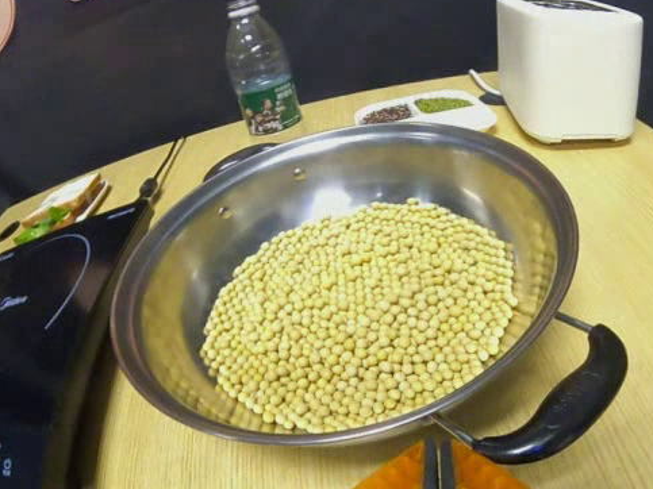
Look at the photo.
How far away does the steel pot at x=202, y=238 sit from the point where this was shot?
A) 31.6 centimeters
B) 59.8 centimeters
A)
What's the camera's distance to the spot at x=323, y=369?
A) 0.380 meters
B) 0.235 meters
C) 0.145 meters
B)
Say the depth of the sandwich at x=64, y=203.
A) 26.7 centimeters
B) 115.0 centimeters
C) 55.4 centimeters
C)
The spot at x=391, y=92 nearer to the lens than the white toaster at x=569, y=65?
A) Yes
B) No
B)
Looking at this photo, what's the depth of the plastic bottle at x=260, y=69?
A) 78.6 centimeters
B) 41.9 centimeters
B)
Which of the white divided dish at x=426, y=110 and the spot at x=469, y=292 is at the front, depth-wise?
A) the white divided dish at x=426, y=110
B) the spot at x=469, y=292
B)
